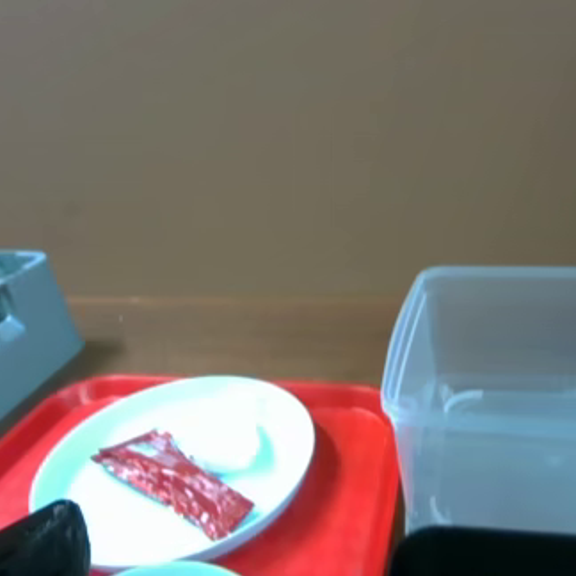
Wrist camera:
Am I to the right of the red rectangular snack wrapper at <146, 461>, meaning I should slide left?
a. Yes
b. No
a
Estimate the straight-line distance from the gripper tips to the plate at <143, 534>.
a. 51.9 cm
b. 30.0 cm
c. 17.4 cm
b
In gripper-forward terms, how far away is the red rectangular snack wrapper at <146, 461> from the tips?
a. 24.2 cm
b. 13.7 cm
a
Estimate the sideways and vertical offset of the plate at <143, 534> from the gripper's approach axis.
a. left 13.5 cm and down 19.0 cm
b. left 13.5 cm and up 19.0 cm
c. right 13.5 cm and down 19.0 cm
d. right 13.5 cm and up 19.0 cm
a
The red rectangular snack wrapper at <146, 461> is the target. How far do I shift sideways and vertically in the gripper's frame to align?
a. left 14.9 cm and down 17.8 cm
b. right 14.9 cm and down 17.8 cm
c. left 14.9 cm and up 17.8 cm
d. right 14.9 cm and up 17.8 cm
a
